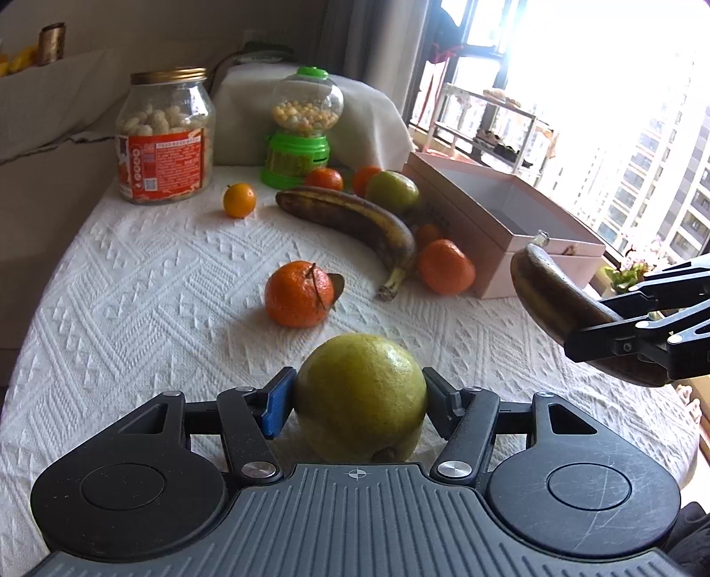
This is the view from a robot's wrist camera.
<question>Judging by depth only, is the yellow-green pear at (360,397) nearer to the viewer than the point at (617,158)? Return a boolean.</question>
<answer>True</answer>
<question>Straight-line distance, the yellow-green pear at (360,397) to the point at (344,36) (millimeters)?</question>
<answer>Approximately 755 millimeters</answer>
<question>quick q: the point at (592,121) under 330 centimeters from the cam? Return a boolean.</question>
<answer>True</answer>
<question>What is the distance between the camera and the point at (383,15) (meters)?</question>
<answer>Approximately 0.458 meters</answer>
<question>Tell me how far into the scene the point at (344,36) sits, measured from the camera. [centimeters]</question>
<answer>Approximately 56.9 centimeters</answer>
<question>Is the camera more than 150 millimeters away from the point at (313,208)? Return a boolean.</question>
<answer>True</answer>
